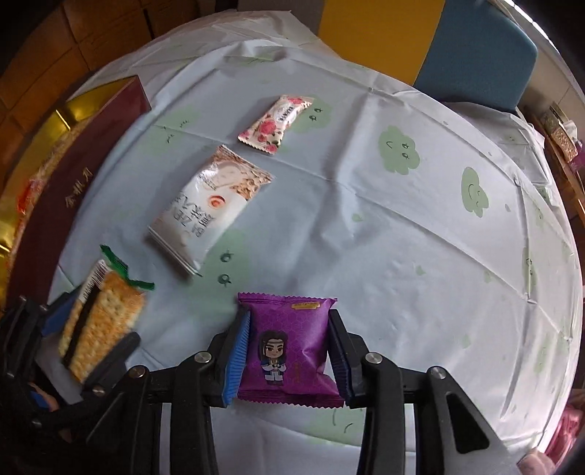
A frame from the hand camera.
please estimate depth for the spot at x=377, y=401 The camera is 0.059 m from the spot at x=377, y=401.
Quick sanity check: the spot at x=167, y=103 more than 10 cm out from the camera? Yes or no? yes
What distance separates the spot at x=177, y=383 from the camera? The spot at x=177, y=383 sits about 0.065 m away.
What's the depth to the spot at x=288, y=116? Estimated at 0.164 m.
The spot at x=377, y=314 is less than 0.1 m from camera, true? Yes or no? no
